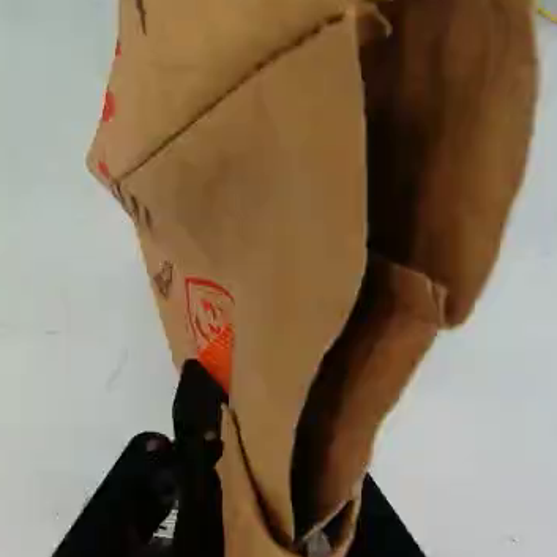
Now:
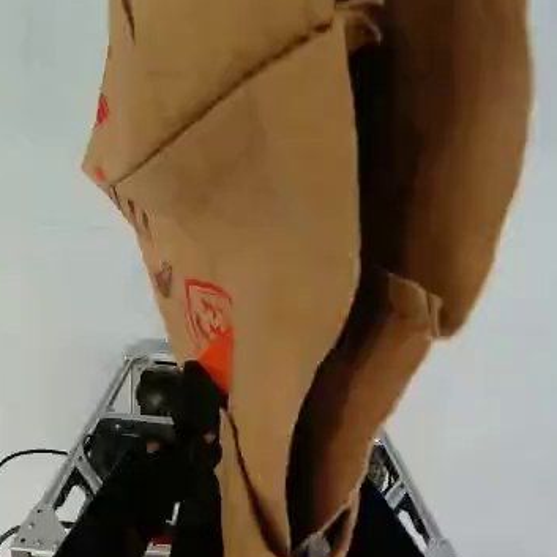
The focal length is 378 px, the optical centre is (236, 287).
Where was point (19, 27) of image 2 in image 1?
out of view
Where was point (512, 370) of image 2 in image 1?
out of view
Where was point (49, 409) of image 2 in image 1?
out of view
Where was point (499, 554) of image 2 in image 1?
out of view
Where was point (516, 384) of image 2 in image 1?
out of view
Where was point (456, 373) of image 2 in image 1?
[527, 530]
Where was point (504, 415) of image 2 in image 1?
out of view
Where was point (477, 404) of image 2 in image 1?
out of view
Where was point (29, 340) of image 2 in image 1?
out of view
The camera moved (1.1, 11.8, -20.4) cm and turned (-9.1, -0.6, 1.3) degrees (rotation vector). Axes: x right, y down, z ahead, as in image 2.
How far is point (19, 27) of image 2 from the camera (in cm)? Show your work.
In image 1: out of view, so can't triangulate
Depth by eye ≈ 76.0 cm
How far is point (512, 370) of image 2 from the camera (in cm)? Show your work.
In image 1: out of view, so can't triangulate
Depth by eye ≈ 100.2 cm
